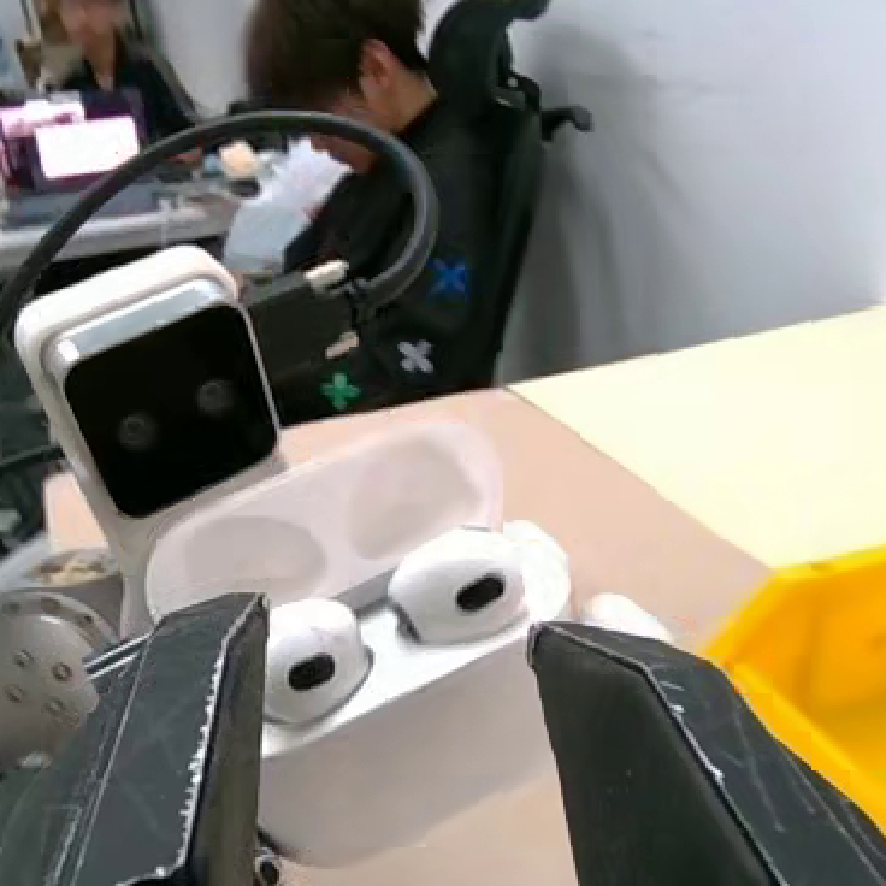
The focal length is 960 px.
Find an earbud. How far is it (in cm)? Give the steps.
Pixel: (458, 588)
Opposite edges: (388, 587), (523, 587)
Span in pixels = 523 − 388 = 135 px
True span ≈ 2.4 cm
Depth = focal length × true span / span in pixels = 960 × 2.4 / 135 = 17.1 cm
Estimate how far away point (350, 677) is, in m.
0.160
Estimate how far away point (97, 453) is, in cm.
19.2
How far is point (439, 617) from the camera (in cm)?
16.5
